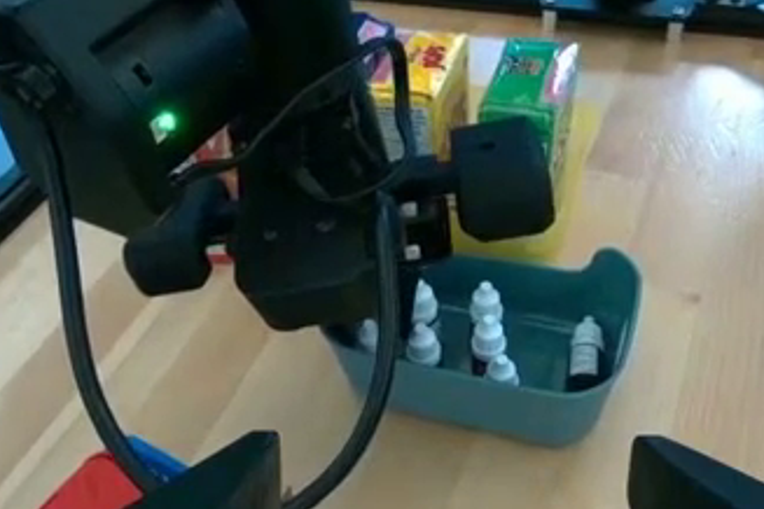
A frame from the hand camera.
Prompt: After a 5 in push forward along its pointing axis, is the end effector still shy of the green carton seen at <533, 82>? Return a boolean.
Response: true

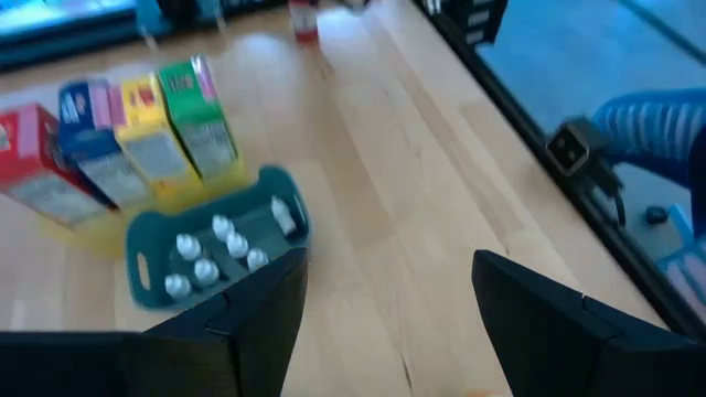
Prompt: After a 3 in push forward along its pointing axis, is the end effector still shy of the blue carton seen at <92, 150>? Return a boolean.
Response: true

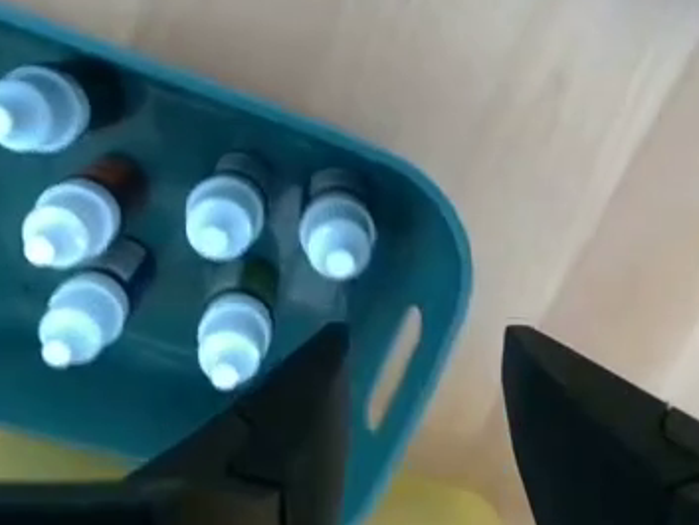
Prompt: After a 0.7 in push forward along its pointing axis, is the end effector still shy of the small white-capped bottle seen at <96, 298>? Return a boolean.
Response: true

